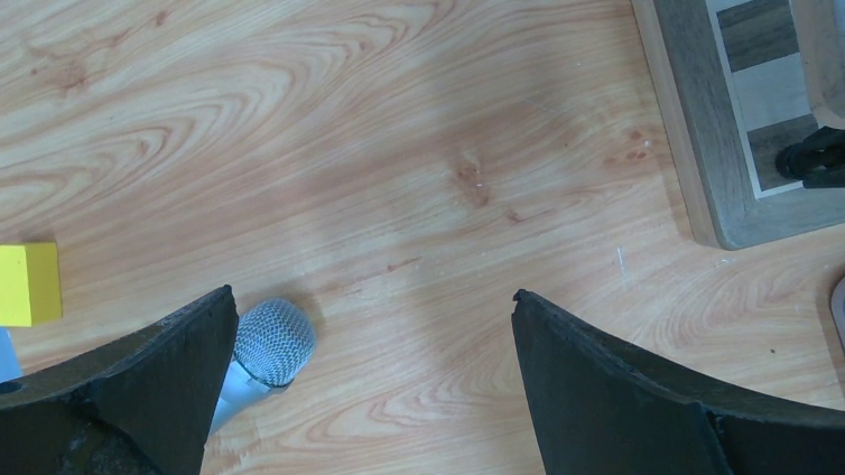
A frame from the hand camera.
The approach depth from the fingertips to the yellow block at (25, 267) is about 9 centimeters.
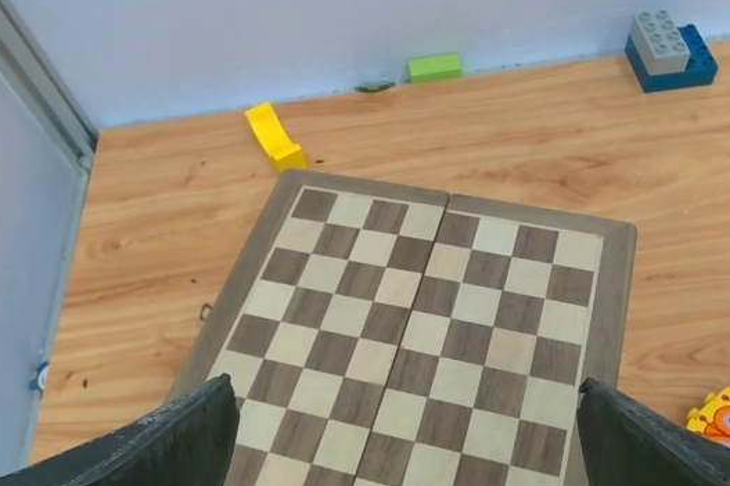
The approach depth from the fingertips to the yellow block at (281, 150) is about 38 centimeters.
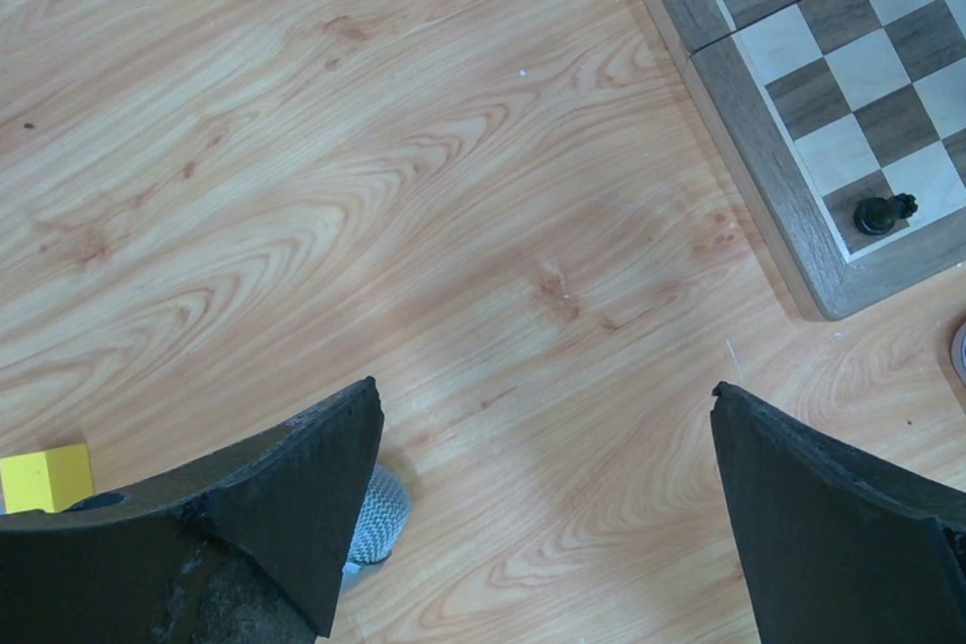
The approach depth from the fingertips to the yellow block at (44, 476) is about 4 centimeters.
